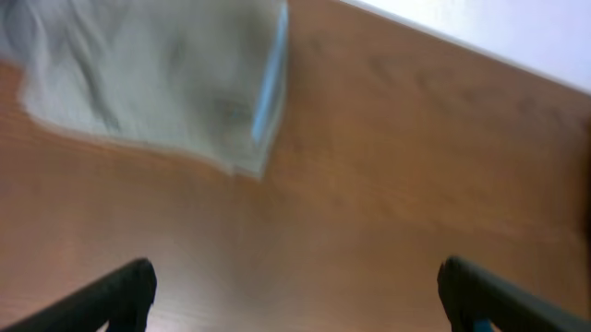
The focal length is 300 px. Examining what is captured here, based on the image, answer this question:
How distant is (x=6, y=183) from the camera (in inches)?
13.36

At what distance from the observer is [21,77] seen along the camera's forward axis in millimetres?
360

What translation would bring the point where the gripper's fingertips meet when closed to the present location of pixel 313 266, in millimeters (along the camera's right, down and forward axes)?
(23, 108, 328)

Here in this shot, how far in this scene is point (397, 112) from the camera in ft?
1.665

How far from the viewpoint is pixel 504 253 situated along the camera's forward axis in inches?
20.71

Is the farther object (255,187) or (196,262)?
(255,187)

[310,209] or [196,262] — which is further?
[310,209]

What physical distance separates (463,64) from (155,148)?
1.833ft

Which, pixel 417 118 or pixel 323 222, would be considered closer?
pixel 323 222

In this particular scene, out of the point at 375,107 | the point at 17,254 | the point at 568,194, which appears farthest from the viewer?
the point at 568,194

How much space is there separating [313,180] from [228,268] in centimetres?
16.9

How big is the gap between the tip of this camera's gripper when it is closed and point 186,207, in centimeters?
32.8

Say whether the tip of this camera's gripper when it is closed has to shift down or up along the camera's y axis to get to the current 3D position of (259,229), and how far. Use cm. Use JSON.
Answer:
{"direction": "down", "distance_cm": 5.2}

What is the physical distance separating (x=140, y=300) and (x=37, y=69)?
398 millimetres

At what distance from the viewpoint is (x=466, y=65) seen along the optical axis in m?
0.570

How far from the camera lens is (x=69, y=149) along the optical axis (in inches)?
14.26

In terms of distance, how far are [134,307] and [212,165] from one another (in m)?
0.333

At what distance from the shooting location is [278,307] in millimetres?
401

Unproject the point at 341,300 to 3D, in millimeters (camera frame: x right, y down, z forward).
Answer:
(62, 191, 427)

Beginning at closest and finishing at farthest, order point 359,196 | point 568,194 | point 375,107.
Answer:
1. point 359,196
2. point 375,107
3. point 568,194

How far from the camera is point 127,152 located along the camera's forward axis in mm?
380

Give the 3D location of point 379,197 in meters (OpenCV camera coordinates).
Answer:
(0.128, 0.049, 0.472)

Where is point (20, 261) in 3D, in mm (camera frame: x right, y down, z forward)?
(-308, 106, 331)

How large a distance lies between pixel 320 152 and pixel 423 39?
30.6 cm

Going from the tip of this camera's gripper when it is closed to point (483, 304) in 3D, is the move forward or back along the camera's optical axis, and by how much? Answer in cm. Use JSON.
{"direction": "back", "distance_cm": 2.3}

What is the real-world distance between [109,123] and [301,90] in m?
0.264

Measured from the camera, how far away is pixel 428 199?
0.498 m
